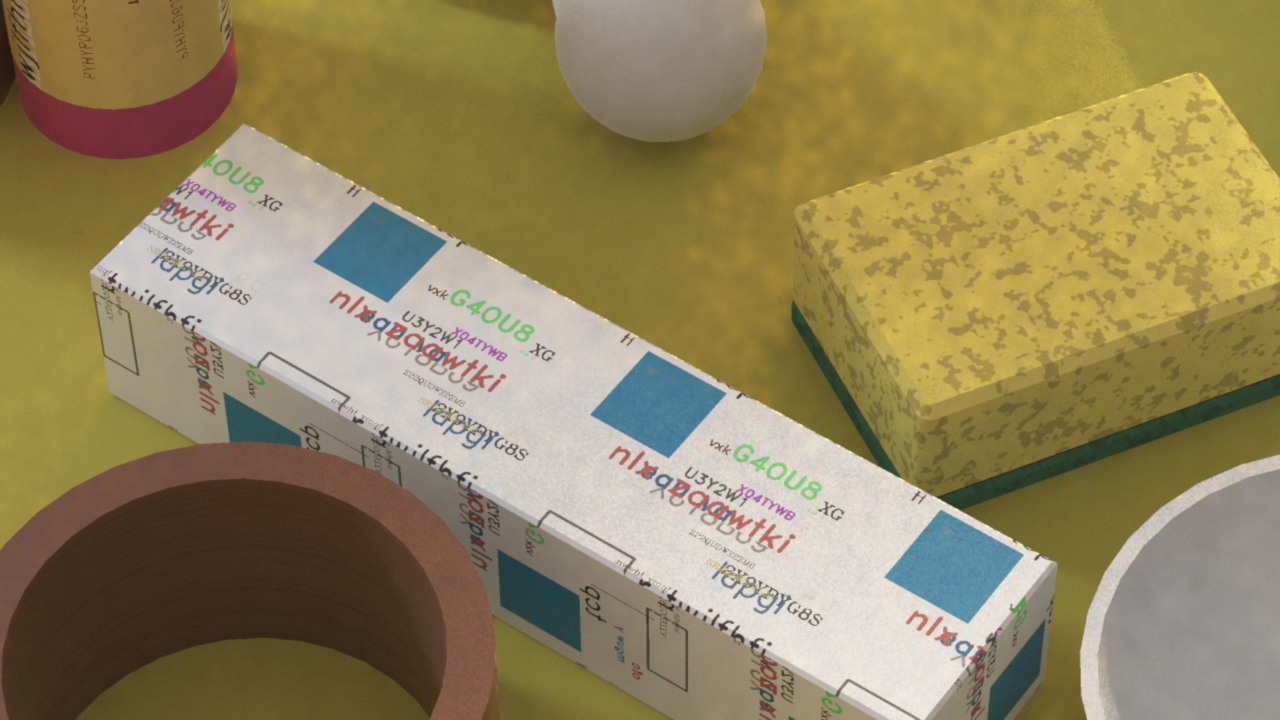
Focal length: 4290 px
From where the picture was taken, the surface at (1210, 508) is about 771 mm away.
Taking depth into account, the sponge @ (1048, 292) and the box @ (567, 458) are 98 mm apart.
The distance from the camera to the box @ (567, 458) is 772 mm.
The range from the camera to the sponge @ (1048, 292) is 800 mm.
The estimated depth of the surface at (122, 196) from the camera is 862 mm.
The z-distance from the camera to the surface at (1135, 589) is 764 mm.
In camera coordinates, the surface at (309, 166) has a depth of 817 mm.
